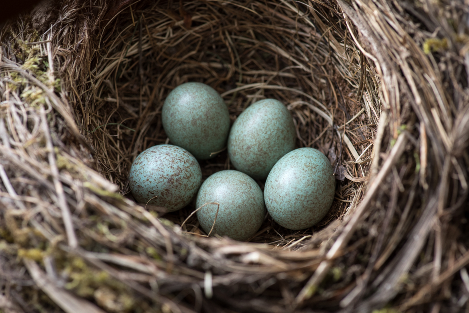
pixel (401, 234) vs the speckled egg seen at (261, 137) farther: the speckled egg seen at (261, 137)
camera distance difference pixel (150, 84) vs pixel (107, 223): 6 centimetres
depth at the egg shell seen at (299, 189): 13 centimetres
pixel (423, 217) depth from viewpoint: 10 centimetres
true distance pixel (401, 234) to the egg shell seen at (299, 189): 4 centimetres
d(pixel (423, 217), the speckled egg seen at (261, 137)): 6 centimetres
